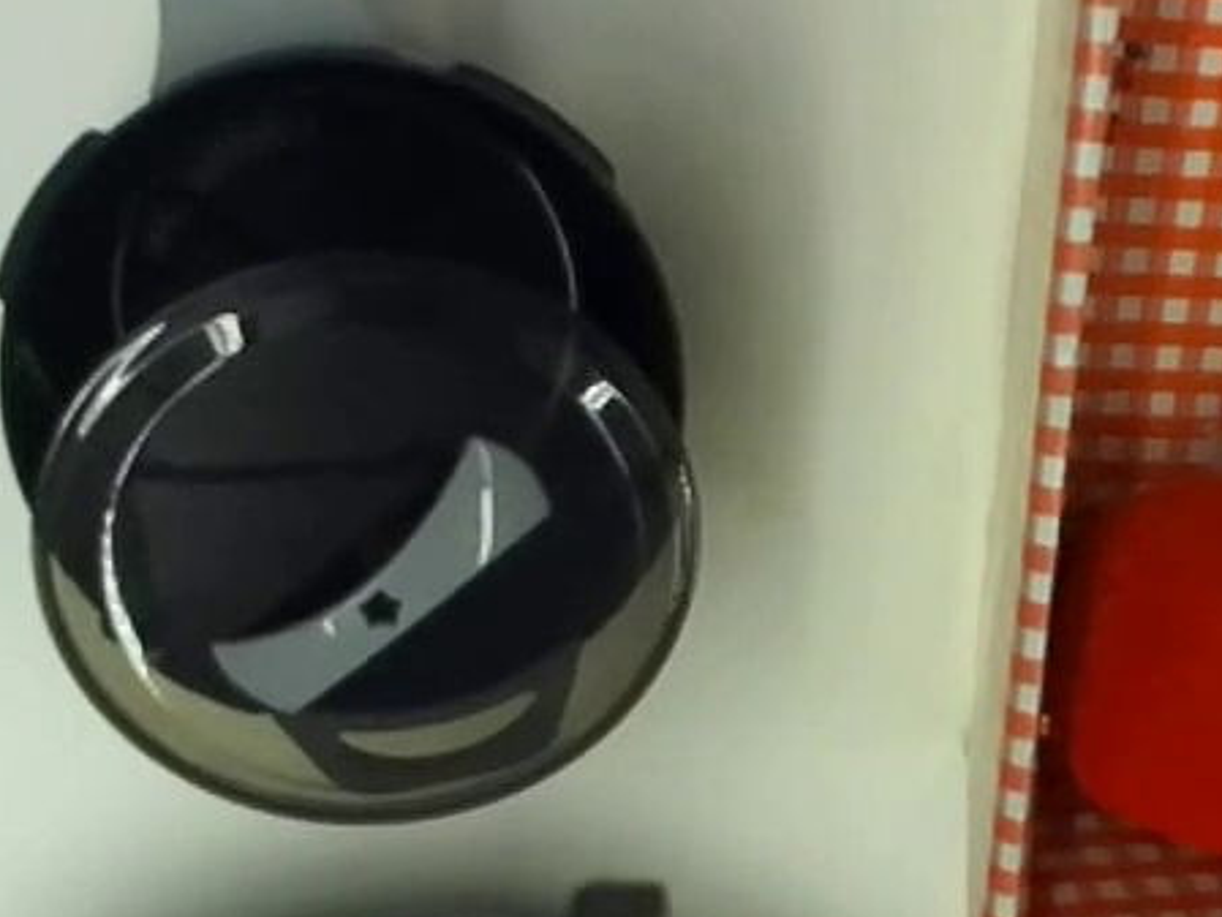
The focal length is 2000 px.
* **the lid located at [360, 510] breadth:** 109 mm
